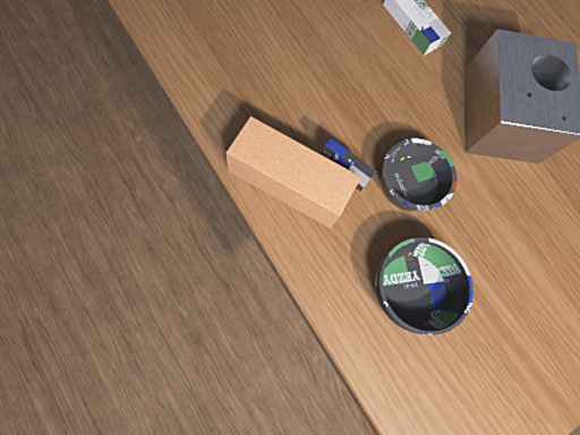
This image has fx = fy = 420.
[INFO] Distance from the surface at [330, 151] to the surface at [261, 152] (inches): 3
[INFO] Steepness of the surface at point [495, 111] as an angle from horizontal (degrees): 88
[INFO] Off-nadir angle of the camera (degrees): 17
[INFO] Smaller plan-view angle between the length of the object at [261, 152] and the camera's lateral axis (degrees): 29
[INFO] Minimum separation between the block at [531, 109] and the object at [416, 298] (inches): 5
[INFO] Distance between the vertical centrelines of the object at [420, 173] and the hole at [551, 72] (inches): 6
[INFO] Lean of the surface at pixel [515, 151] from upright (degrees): 0
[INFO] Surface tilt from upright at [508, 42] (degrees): 90
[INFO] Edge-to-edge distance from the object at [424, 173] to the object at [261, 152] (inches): 1
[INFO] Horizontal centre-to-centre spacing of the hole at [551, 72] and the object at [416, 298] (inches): 10
